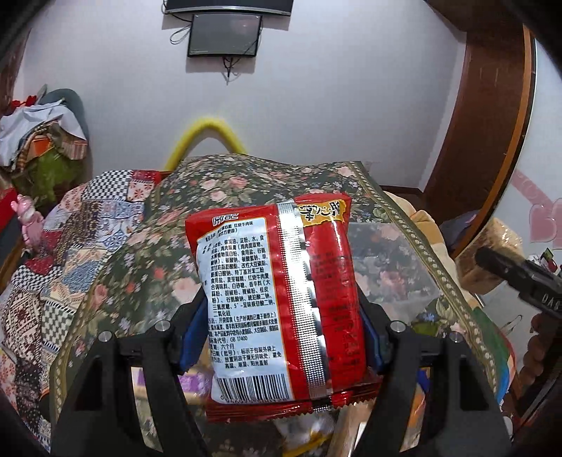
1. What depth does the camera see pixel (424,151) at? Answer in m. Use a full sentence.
The z-distance from the camera to pixel (424,151) is 1.732 meters.
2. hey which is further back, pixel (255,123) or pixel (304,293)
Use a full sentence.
Of pixel (255,123) and pixel (304,293), the one with the larger depth is pixel (255,123).
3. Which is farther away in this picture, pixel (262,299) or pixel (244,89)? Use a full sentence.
In this photo, of pixel (262,299) and pixel (244,89), the more distant one is pixel (244,89).
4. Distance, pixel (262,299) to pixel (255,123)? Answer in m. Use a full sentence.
The real-world distance between pixel (262,299) and pixel (255,123) is approximately 1.382 meters.
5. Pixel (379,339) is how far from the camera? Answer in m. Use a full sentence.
From the lens, pixel (379,339) is about 0.066 meters away.
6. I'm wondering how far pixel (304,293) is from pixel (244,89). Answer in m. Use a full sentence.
Taking depth into account, pixel (244,89) and pixel (304,293) are 1.356 meters apart.
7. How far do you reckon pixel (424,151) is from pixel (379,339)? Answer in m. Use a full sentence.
The straight-line distance between pixel (424,151) and pixel (379,339) is 2.322 meters.
